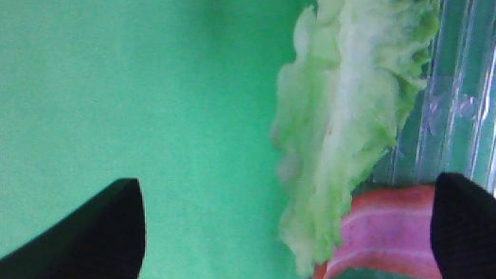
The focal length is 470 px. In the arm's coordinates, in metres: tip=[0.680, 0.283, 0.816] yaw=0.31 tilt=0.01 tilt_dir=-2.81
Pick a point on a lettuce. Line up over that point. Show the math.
Lettuce: pixel (352, 82)
Going straight down, the gripper lands at: (286, 89)
Offset right in the image ≈ 0.027 m
Offset up in the image ≈ 0.006 m
Image right, in the arm's axes = (cos(yaw), sin(yaw)) = (cos(0.31), sin(0.31)) = (0.952, 0.305)
Image up, in the arm's axes = (-sin(yaw), cos(yaw)) = (-0.305, 0.952)
Move = offset right × image right + offset up × image up = 0.027 × (0.952, 0.305) + 0.006 × (-0.305, 0.952) = (0.024, 0.014) m
Goal = tip + move = (0.680, 0.283) + (0.024, 0.014) = (0.704, 0.297) m
Distance to move = √(0.024² + 0.014²) = 0.028 m
Lined up before moving (within 0.02 m)? 0.028 ≥ 0.02, so no
